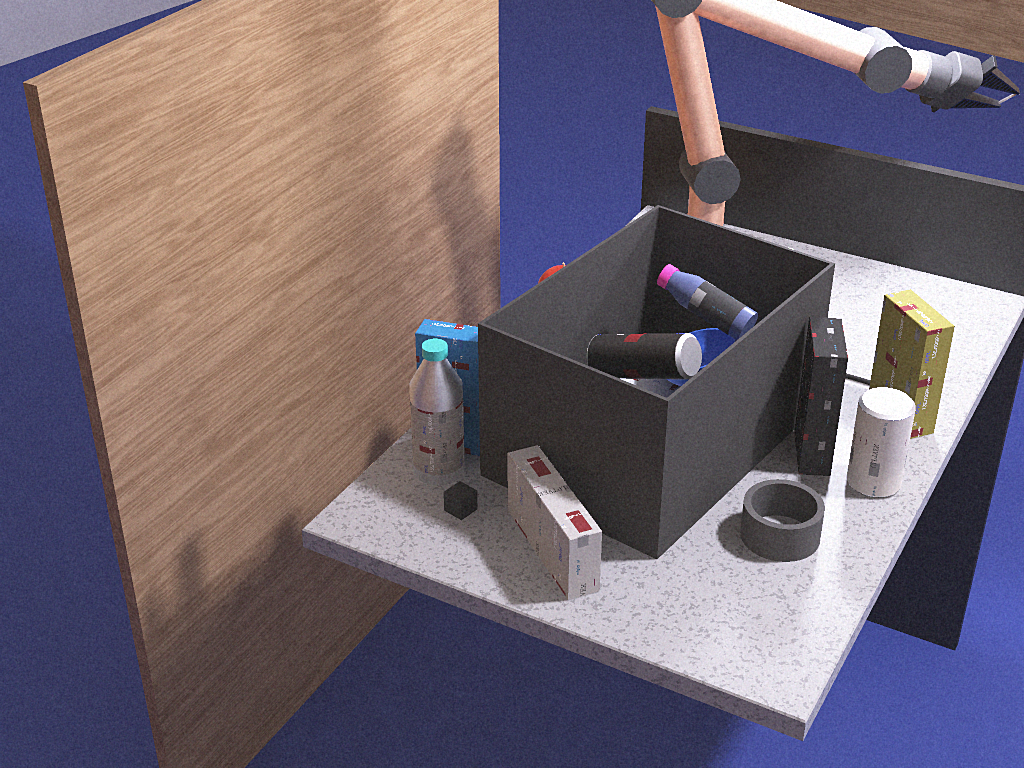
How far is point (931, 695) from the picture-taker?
2.465 m

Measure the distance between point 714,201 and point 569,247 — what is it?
163.3 centimetres

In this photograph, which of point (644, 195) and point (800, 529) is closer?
point (800, 529)

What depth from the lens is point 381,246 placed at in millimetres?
2268

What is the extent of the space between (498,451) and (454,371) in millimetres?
113

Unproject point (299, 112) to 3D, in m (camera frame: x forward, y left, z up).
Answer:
(1.981, 0.289, 0.369)

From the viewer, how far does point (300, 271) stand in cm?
208.9

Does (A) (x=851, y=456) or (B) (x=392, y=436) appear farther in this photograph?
(B) (x=392, y=436)

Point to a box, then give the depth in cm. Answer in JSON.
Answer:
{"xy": [913, 355], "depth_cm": 181.2}

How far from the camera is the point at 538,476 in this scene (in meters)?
1.658

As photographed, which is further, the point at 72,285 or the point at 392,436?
the point at 392,436

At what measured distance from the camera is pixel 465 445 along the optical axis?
1833 mm

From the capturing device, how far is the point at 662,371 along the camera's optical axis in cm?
167.3

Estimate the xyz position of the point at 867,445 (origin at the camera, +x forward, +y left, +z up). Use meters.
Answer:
(1.727, -0.421, -0.073)

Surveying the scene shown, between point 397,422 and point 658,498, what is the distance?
36.32 inches

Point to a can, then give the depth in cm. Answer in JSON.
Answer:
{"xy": [645, 355], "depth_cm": 168.0}

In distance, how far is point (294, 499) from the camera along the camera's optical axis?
7.368ft

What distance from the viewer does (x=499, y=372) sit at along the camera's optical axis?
1696mm

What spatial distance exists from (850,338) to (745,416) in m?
0.402
